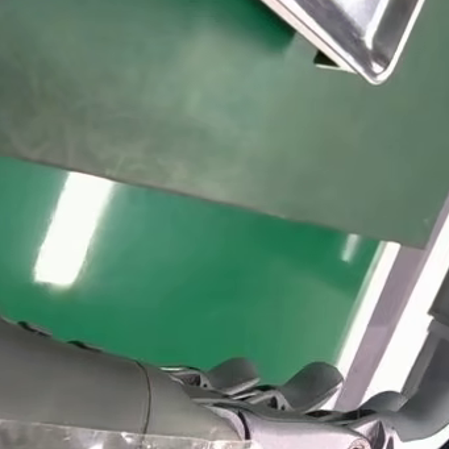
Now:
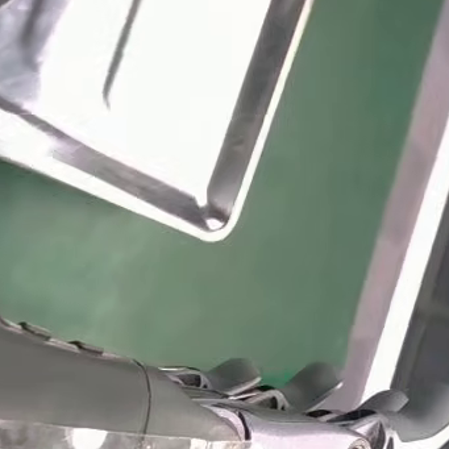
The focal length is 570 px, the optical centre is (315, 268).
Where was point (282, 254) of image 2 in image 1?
[394, 120]
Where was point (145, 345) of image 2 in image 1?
[272, 186]
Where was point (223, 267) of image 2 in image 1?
[344, 124]
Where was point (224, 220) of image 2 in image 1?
[380, 63]
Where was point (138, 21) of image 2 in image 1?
out of view
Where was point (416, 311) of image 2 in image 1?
out of view
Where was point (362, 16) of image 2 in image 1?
out of view
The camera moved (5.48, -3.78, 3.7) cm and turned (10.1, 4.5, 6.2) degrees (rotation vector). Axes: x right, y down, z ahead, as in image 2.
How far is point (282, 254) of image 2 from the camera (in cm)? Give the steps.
Same point in image 1: (394, 120)
Lens distortion: small
Corrected for the turn = (394, 120) rotated by (-10.1, -4.5, -6.2) degrees = (337, 219)
Shift in x = 337 - 282 = 55 px
Pixels from centre = 337 - 315 = 22 px
Depth = (focal length * move right - pixels from centre * move ahead) / shift = (570 * 5.48 - 22 * 3.7) / 55 = (3123.6 - 81.4) / 55 = 3042.2 / 55 = 55.3 cm
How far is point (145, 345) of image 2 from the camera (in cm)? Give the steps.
Same point in image 1: (272, 186)
Lens distortion: small
Corrected for the turn = (272, 186) rotated by (-10.1, -4.5, -6.2) degrees = (224, 294)
Shift in x = 224 - 145 = 79 px
Pixels from centre = 224 - 315 = -91 px
Depth = (focal length * move right - pixels from centre * move ahead) / shift = (570 * 5.48 - (-91) * 3.7) / 79 = (3123.6 - (-336.7)) / 79 = 3460.3 / 79 = 43.8 cm
